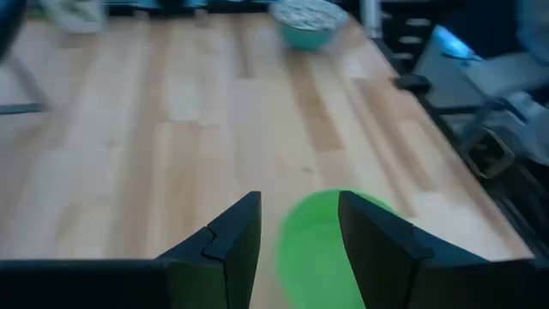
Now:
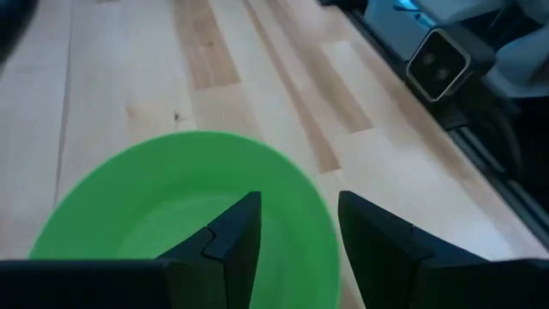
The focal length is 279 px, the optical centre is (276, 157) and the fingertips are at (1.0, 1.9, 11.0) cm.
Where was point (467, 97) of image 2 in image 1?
[510, 179]
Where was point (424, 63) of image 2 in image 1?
[478, 149]
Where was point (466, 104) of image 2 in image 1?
[508, 183]
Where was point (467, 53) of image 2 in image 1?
[509, 150]
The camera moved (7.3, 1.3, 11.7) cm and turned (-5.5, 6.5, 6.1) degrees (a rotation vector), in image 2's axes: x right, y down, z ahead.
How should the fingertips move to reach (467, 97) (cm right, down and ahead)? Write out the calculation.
Match in image 1: (510, 179)
Lens distortion: small
With the camera's turn undone = (510, 179) rotated by (5.5, -6.5, -6.1) degrees = (460, 130)
Parallax in y = 130 − 97 = 33 px
Pixels from centre = 130 − 157 = -27 px
Depth = (focal length × move down − pixels from centre × move ahead) ÷ parallax = (279 × 1.3 − (-27) × 11.7) ÷ 33 = (362.7 − (-315.9)) ÷ 33 = 678.6 ÷ 33 = 20.6 cm
Right of the camera ≈ 14.3 cm
Down from the camera ≈ -4.5 cm
Offset = (right, down, depth) − fingertips = (14.3, -4.5, 20.6) − (1.0, 1.9, 11.0) = (13.3, -6.4, 9.6) cm
If I closed now, would that point be between the fingertips? no
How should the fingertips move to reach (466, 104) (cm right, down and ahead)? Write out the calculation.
Match in image 1: (508, 183)
Lens distortion: small
With the camera's turn undone = (508, 183) rotated by (5.5, -6.5, -6.1) degrees = (459, 134)
Parallax in y = 134 − 104 = 30 px
Pixels from centre = 134 − 157 = -23 px
Depth = (focal length × move down − pixels from centre × move ahead) ÷ parallax = (279 × 1.3 − (-23) × 11.7) ÷ 30 = (362.7 − (-269.1)) ÷ 30 = 631.8 ÷ 30 = 21.1 cm
Right of the camera ≈ 14.6 cm
Down from the camera ≈ -4.1 cm
Offset = (right, down, depth) − fingertips = (14.6, -4.1, 21.1) − (1.0, 1.9, 11.0) = (13.6, -6.0, 10.1) cm
If I closed now, would that point be between the fingertips? no
